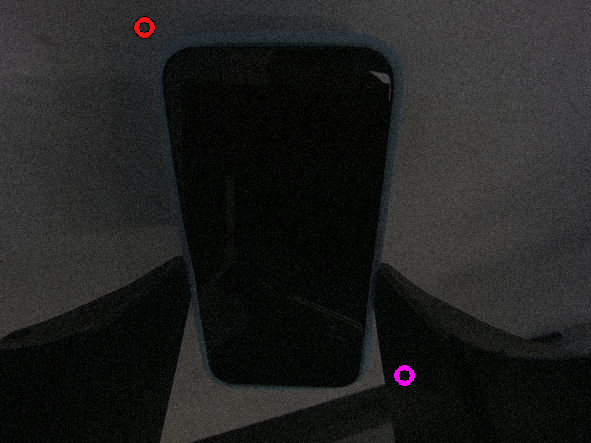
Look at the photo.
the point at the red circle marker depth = 11 cm
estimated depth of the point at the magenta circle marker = 10 cm
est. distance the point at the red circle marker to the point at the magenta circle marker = 13 cm
